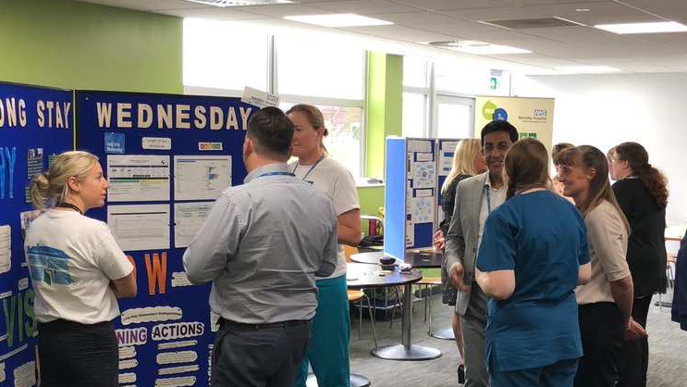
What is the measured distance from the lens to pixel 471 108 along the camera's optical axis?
1248 centimetres

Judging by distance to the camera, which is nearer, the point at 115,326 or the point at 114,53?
the point at 115,326

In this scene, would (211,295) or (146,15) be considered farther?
(146,15)

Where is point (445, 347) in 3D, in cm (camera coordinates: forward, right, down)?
(683, 83, 126)

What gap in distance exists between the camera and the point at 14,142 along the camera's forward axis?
11.0 ft

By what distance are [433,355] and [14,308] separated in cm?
379

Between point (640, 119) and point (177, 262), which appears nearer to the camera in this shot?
point (177, 262)

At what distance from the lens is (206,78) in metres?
8.43

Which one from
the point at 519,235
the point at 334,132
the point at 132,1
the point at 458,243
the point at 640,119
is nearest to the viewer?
the point at 519,235

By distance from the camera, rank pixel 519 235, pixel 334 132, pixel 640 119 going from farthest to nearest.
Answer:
pixel 640 119 > pixel 334 132 > pixel 519 235

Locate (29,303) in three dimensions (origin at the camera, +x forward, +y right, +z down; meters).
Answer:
(3.49, -1.27, 0.45)

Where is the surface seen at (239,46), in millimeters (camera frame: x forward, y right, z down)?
(8687, -1054, -1484)

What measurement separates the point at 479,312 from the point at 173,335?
57.1 inches

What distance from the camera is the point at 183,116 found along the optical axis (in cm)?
397

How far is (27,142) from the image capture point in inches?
135

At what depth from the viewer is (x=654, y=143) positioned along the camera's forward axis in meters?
12.1

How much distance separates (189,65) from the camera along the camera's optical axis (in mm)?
8256

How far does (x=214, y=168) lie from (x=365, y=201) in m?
5.73

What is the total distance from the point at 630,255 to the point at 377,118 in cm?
553

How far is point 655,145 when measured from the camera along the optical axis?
12.1 m

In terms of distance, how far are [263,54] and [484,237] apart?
6.45 meters

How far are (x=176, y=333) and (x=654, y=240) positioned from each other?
2844 mm

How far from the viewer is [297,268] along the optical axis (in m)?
2.85
